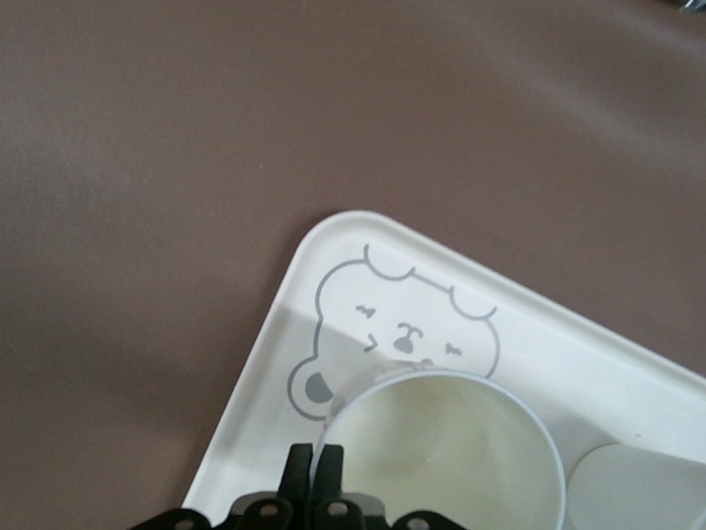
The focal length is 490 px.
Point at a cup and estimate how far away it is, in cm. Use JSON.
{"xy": [437, 440], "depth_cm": 21.7}
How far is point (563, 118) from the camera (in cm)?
26.3
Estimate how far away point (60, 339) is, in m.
0.22
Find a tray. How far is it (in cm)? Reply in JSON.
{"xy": [371, 294], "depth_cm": 24.1}
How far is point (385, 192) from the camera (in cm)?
24.5
